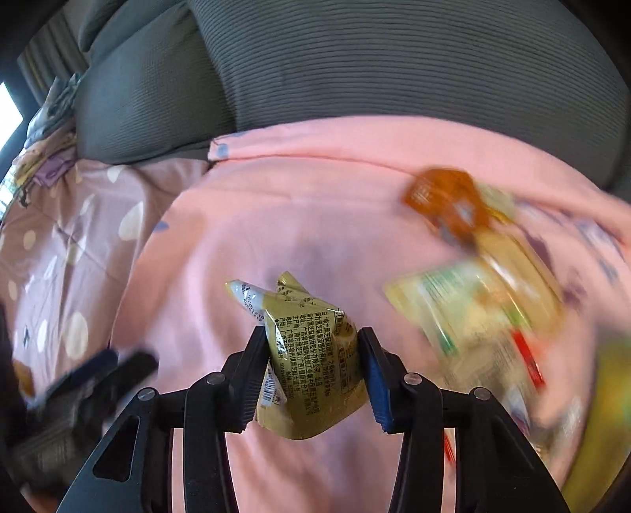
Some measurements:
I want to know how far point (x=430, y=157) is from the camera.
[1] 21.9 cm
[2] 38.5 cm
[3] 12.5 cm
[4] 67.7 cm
1
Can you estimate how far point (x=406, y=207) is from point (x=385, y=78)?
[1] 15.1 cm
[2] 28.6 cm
1
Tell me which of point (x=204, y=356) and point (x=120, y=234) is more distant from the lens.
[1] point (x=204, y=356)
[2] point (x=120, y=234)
2
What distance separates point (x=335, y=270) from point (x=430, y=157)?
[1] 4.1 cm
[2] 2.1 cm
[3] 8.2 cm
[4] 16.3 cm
4
